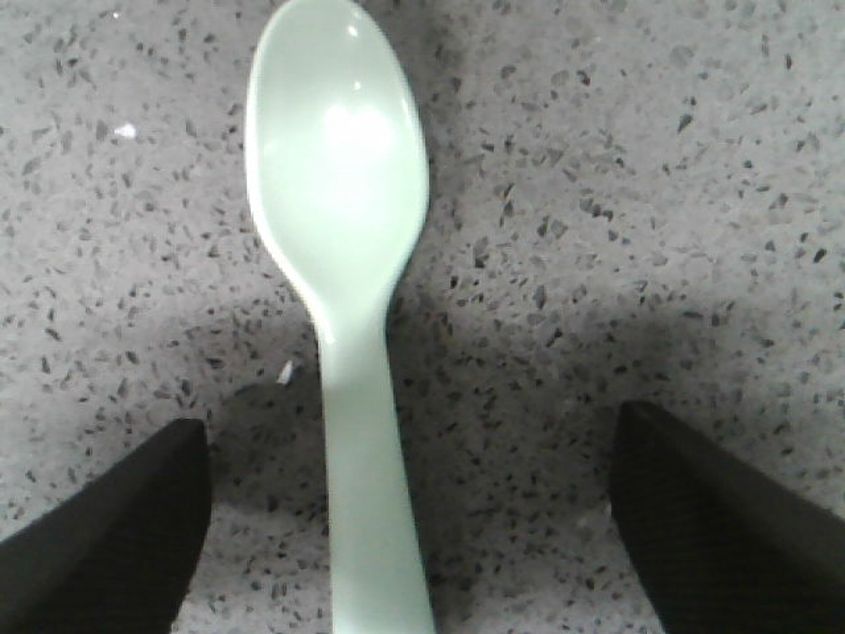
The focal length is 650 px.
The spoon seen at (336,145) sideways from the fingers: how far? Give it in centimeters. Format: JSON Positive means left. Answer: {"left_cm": 1.3}
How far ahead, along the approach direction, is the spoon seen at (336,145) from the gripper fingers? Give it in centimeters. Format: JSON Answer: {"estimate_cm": 1.6}
